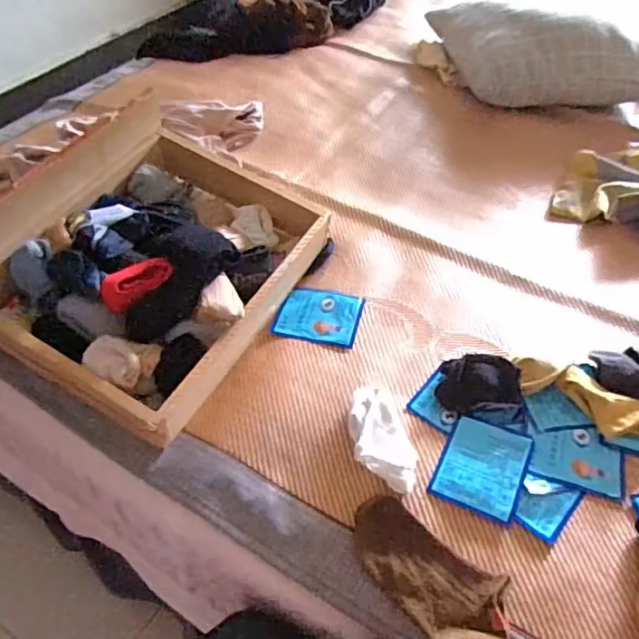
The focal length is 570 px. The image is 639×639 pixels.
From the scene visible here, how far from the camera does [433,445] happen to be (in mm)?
628

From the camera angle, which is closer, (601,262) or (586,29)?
(601,262)

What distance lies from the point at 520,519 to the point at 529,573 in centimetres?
5.1

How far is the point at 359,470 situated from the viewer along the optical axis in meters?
0.61

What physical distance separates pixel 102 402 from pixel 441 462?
37.8cm

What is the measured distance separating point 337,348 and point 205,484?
0.754 feet

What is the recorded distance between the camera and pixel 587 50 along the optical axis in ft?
3.35

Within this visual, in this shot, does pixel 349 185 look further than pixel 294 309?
Yes

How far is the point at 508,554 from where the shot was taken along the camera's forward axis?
0.55m

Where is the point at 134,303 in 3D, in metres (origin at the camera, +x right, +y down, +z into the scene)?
(-0.210, -0.018, 0.641)

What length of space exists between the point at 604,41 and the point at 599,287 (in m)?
0.51

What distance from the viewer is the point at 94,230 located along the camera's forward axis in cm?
66.0

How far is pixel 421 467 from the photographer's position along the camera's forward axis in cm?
60.6

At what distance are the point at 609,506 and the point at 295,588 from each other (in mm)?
332

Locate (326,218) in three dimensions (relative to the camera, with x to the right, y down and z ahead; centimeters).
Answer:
(0.9, -13.7, 76.5)

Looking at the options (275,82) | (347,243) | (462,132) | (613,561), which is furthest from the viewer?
(275,82)

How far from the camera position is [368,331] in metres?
0.73

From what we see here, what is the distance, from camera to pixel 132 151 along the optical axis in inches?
30.92

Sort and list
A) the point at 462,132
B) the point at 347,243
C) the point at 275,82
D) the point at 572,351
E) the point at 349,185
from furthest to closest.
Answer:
1. the point at 275,82
2. the point at 462,132
3. the point at 349,185
4. the point at 347,243
5. the point at 572,351

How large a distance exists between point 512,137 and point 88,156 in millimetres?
734

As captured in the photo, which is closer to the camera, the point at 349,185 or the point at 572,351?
the point at 572,351

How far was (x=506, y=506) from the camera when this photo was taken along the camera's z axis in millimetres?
576

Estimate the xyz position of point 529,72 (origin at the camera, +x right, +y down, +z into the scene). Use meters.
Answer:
(0.374, -0.440, 1.008)
